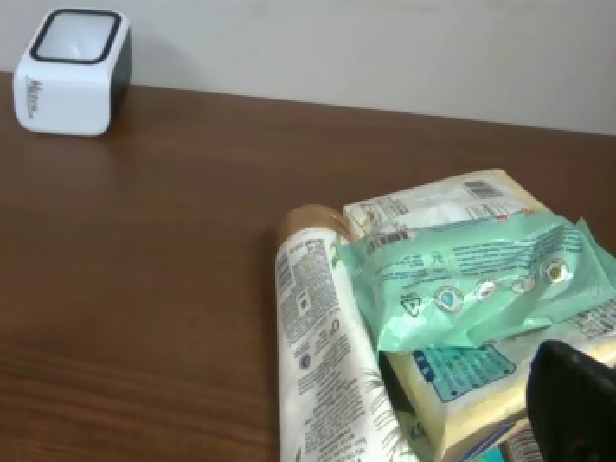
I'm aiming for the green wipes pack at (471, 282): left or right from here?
The green wipes pack at (471, 282)? right.
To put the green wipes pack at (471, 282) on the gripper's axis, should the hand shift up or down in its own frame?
The gripper should go down.
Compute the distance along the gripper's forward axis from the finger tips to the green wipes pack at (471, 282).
The green wipes pack at (471, 282): 141 mm.
